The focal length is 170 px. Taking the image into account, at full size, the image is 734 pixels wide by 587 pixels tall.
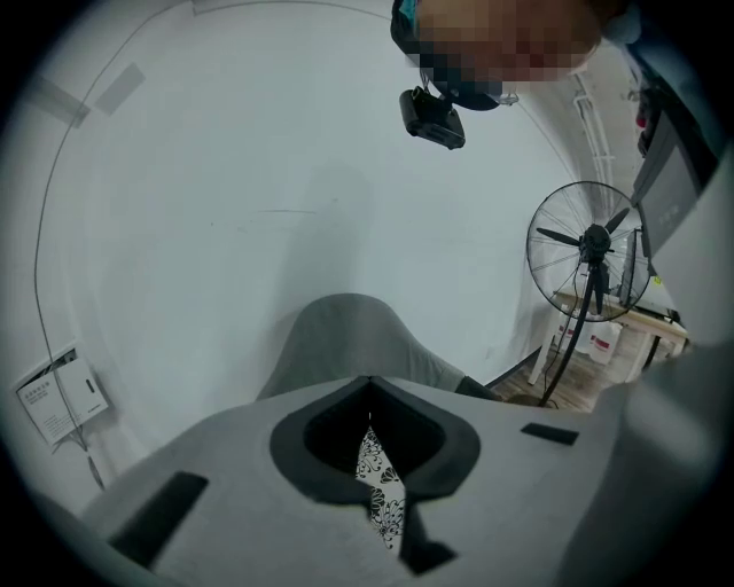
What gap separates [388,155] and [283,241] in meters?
0.415

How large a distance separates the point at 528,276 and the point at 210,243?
1.585m

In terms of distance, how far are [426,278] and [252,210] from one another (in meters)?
0.576

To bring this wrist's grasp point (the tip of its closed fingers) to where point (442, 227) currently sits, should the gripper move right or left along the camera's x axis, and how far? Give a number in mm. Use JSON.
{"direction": "right", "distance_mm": 262}

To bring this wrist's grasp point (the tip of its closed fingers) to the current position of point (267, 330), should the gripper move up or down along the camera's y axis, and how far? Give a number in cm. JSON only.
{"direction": "down", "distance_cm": 5.8}

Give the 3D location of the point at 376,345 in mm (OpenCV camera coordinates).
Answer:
(24, 151, 473)

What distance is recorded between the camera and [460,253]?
2.099ft

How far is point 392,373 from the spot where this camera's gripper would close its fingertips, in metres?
0.407

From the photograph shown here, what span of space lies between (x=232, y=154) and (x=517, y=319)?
1629 mm

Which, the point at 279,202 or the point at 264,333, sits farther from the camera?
the point at 264,333

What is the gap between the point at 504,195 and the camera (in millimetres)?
684

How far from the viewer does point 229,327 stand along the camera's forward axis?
40.6 cm

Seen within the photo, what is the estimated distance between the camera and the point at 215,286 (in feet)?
1.225

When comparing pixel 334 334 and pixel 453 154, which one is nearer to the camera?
pixel 334 334

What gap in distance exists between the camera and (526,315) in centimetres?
102.3

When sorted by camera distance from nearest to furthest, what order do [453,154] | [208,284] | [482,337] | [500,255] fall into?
[208,284]
[453,154]
[500,255]
[482,337]

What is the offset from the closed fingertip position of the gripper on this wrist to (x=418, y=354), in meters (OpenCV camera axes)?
(0.130, 0.122, 0.346)

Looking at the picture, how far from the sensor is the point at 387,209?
19.65 inches

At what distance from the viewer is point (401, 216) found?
520mm

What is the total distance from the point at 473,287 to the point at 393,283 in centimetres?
41.3

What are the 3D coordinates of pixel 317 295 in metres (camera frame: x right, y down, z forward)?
(-0.145, 0.009, 0.479)

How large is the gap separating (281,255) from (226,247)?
151 mm

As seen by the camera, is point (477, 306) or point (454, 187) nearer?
point (454, 187)

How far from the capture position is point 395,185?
49.0 centimetres

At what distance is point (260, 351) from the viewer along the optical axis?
0.449m

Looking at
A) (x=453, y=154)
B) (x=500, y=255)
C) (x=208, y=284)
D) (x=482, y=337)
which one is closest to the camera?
(x=208, y=284)

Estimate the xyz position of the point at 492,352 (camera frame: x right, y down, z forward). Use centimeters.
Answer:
(77.4, 37.8, 91.0)
